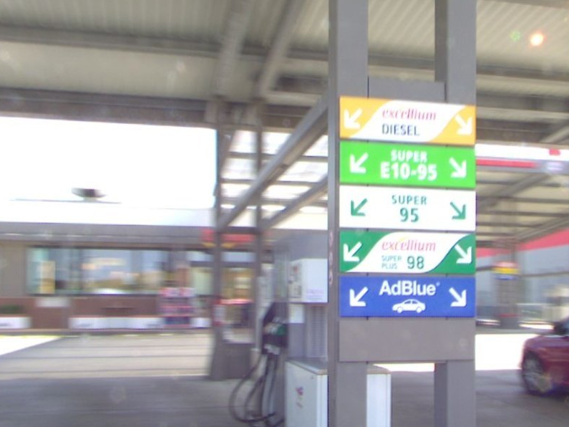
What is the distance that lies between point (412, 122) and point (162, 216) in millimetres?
22649

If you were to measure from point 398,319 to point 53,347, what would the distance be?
52.7ft

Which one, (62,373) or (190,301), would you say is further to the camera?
(190,301)

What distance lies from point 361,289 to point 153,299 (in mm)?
22468

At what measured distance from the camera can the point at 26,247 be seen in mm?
25241

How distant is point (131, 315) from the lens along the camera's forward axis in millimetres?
25544

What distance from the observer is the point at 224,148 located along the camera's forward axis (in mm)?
12236

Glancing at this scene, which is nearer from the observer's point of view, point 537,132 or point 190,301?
point 537,132

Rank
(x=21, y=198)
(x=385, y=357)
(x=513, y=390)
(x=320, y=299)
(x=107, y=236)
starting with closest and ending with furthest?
(x=385, y=357) < (x=320, y=299) < (x=513, y=390) < (x=107, y=236) < (x=21, y=198)

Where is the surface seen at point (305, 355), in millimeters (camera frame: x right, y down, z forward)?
(195, 1253, 6360)

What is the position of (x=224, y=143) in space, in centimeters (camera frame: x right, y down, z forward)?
(-102, -113, 1223)

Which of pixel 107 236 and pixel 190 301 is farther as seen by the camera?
pixel 190 301

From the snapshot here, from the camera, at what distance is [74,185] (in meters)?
28.3

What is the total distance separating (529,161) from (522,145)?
43.6ft

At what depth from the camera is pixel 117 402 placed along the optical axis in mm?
9336

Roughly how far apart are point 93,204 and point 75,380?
14.9m

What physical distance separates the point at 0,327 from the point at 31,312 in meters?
1.22

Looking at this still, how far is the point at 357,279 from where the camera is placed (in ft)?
13.5

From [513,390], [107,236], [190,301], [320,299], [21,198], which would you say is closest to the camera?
[320,299]

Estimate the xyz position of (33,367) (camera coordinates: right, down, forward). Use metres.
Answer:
(-4.91, 2.92, 13.67)

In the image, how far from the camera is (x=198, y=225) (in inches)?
1043

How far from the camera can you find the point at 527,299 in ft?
171

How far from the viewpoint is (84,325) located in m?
24.8
